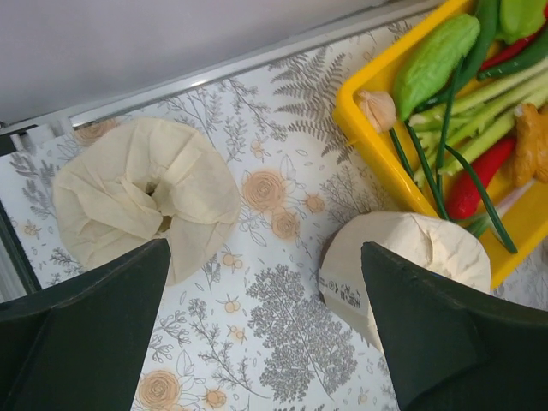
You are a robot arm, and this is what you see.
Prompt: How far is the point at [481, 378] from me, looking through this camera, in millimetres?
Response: 67 millimetres.

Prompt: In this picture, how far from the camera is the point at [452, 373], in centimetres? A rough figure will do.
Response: 8 centimetres.

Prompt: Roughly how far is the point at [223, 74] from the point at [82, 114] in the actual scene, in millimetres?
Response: 144 millimetres.

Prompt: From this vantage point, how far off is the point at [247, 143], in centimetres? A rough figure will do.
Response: 34 centimetres.

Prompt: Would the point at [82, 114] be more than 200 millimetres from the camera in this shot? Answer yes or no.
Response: Yes.

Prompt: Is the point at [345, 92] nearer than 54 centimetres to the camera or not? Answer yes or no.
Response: Yes.

